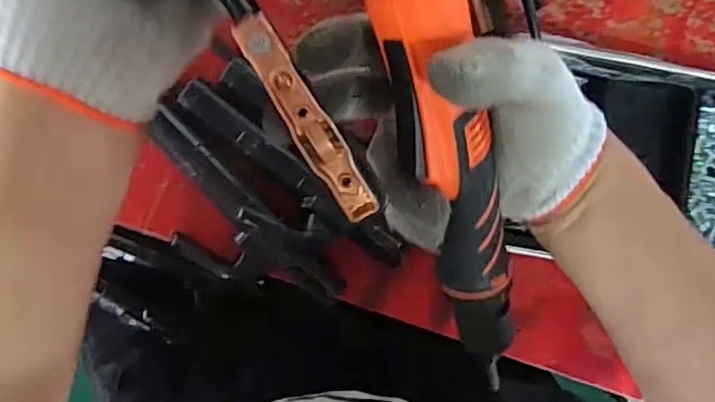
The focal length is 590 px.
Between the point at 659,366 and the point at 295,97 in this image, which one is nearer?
the point at 295,97

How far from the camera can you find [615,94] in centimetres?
48.5

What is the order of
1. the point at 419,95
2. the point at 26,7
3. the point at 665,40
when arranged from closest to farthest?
the point at 26,7
the point at 419,95
the point at 665,40

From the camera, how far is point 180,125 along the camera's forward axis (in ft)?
1.307

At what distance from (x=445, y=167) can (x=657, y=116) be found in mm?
268

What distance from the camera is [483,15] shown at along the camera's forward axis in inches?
16.89

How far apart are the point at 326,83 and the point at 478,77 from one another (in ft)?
0.283

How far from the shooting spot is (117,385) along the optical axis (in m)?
0.513

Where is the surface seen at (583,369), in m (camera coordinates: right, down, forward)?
(0.168, 0.123, 0.471)

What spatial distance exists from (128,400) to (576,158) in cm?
40.9

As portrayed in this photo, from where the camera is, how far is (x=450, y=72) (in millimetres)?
229

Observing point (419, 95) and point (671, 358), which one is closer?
point (419, 95)

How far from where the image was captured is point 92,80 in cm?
21.2

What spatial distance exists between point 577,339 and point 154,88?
1.228 ft

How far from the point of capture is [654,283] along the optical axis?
320mm

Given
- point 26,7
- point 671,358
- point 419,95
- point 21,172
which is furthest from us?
point 671,358

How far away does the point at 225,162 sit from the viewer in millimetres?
408

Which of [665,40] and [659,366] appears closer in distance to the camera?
[659,366]

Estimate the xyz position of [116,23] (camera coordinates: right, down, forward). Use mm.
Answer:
(-90, -66, 207)

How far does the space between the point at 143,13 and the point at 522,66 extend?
6.17 inches

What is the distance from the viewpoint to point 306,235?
1.327 feet

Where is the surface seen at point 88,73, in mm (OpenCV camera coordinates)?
(-101, -48, 210)

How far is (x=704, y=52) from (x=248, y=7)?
412mm
